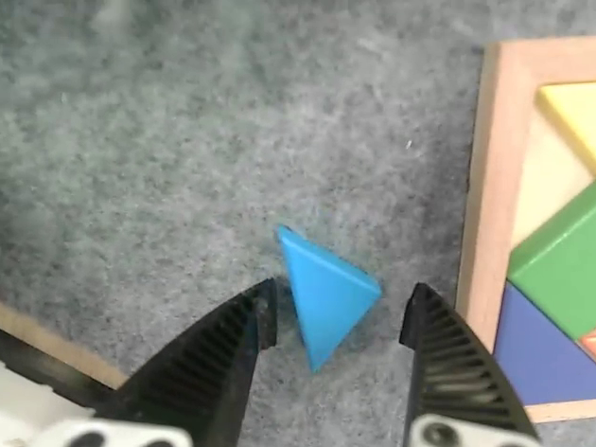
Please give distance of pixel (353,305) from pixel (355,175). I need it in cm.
3.8
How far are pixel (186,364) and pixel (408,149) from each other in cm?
7.7
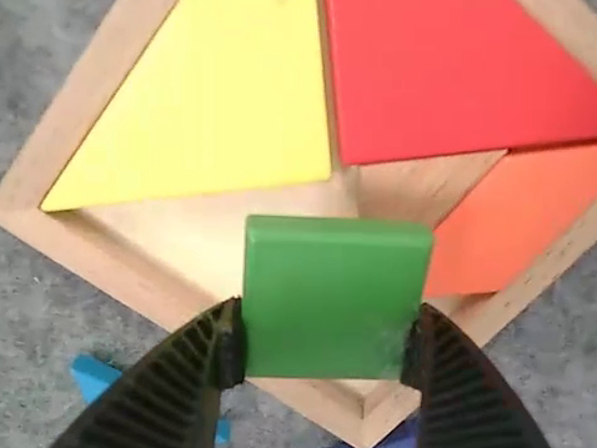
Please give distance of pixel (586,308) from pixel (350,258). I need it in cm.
9.1
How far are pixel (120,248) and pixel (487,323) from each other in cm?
9.7
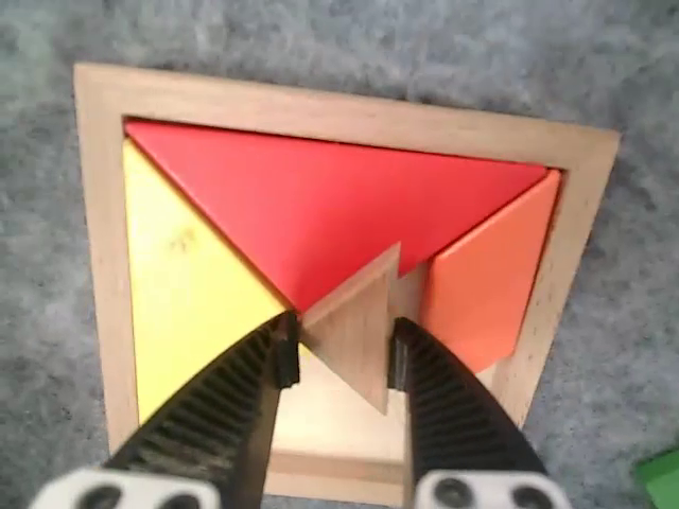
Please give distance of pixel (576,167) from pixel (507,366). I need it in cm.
5.7
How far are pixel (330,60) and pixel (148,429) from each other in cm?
8.7
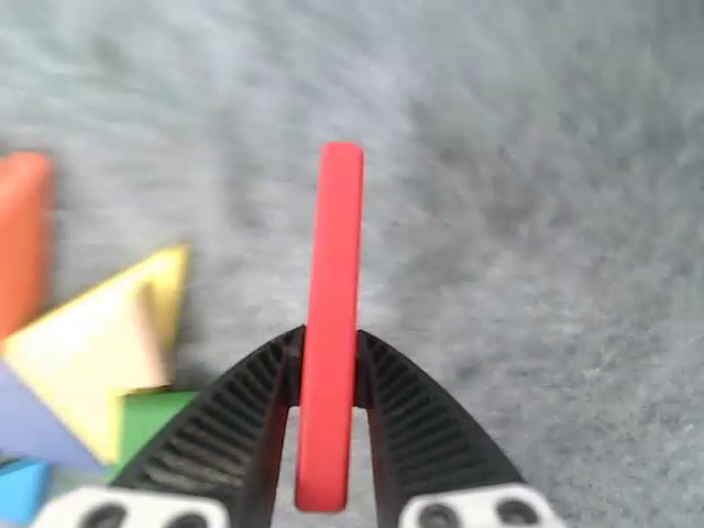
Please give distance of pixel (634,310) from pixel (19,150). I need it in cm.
20.2
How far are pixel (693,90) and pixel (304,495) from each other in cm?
15.4
